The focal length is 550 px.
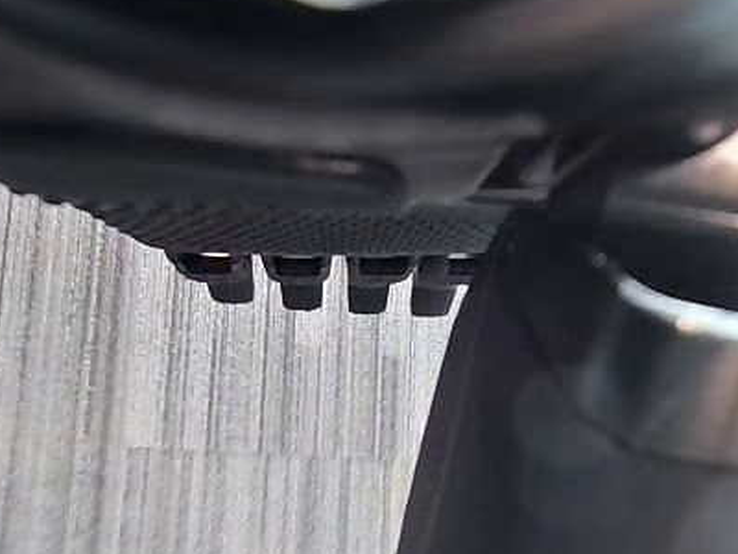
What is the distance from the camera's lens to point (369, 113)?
0.166ft

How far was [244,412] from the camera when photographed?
21.65 inches

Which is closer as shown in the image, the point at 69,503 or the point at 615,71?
the point at 615,71

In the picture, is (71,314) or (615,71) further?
(71,314)

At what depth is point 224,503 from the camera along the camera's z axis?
522 mm

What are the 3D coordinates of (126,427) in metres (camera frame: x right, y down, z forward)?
(-0.235, 0.145, 0.507)

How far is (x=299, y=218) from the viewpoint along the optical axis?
0.076 m

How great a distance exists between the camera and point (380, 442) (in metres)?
0.599

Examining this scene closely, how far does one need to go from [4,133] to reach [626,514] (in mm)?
68

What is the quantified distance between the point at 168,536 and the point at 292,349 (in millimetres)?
224

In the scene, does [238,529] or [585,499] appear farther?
[238,529]

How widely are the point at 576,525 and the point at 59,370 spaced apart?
55.0 centimetres

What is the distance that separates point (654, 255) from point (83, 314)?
55.5cm

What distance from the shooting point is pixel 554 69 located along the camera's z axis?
0.048 m

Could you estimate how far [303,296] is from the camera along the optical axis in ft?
0.520

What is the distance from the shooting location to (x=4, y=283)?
501 mm

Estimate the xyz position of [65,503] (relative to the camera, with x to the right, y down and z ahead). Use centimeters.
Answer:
(-28.3, 20.8, 47.4)

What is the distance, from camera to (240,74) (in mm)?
48

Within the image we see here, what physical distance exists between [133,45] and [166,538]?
0.555m

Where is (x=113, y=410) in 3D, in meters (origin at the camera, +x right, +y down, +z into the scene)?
(-0.246, 0.128, 0.507)

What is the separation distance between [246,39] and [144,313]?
539mm
